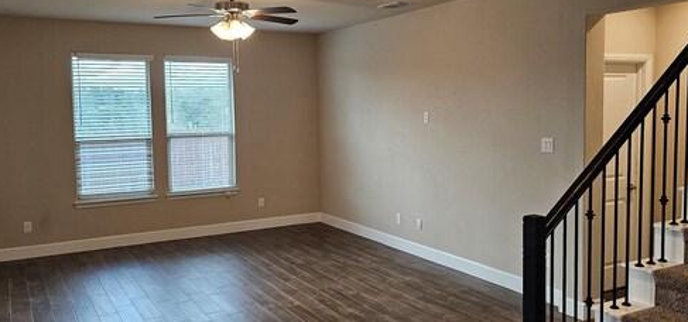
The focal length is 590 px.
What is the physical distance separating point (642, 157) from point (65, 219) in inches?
231

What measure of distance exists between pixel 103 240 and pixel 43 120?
1.50 metres

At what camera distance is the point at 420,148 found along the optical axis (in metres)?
6.12

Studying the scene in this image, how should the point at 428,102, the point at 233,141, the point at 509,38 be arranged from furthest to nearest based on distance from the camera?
the point at 233,141 → the point at 428,102 → the point at 509,38

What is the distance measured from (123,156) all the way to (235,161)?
137cm

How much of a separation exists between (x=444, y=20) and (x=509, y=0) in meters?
0.85

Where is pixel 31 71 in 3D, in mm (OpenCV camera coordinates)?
(-3343, -961, 6277)

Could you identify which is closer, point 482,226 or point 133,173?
point 482,226

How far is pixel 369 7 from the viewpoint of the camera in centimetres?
581

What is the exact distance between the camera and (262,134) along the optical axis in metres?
7.72

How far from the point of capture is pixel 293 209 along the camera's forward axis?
316 inches

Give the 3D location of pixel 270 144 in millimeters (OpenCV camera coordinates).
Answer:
(-973, -216, 7789)

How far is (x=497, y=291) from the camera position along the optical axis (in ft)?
16.4

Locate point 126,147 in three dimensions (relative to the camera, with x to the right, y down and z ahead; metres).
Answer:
(-2.53, -0.16, 6.84)

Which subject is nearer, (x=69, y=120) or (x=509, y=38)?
(x=509, y=38)

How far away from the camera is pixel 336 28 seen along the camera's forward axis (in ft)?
24.2

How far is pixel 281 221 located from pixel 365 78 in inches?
90.6

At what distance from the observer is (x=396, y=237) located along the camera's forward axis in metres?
6.62

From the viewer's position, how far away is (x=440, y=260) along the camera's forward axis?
5.91 m

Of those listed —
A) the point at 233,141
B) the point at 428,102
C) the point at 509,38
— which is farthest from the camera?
the point at 233,141

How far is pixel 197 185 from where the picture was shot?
7345mm

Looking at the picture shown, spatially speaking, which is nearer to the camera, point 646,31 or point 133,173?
point 646,31

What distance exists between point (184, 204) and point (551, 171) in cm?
447
